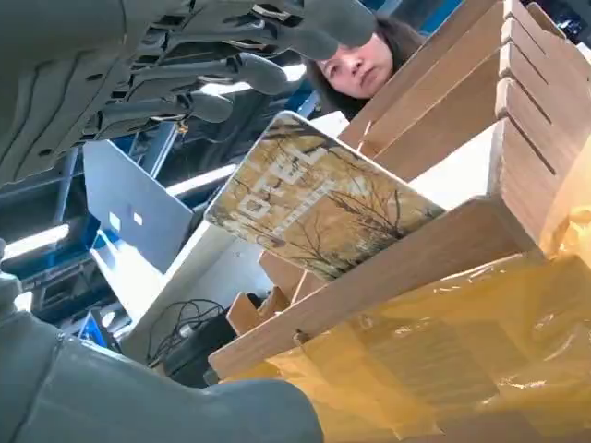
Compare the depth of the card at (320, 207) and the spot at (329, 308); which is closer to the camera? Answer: The card at (320, 207).
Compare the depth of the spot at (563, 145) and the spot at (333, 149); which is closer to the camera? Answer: The spot at (333, 149).
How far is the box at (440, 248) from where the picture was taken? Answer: 3.7 inches.
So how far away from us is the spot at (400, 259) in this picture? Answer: 4.0 inches.
